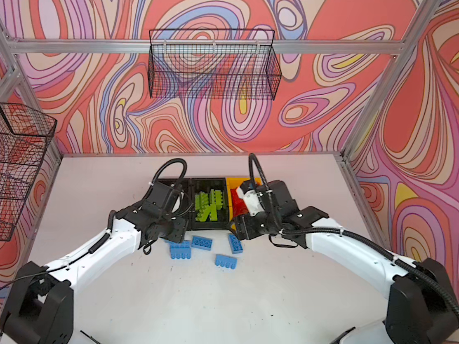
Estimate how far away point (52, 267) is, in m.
0.462
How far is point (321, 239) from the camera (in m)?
0.577
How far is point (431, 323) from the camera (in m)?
0.436
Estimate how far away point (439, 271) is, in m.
0.453
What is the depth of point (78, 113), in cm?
112.9
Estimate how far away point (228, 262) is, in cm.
91.2
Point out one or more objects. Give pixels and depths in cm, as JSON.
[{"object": "blue lego brick diagonal", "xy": [222, 260], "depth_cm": 92.0}]
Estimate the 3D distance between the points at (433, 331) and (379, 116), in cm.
86.0
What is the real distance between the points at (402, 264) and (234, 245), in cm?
52.8
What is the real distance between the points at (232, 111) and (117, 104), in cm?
42.9
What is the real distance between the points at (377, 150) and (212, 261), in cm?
72.7
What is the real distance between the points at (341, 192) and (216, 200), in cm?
49.6
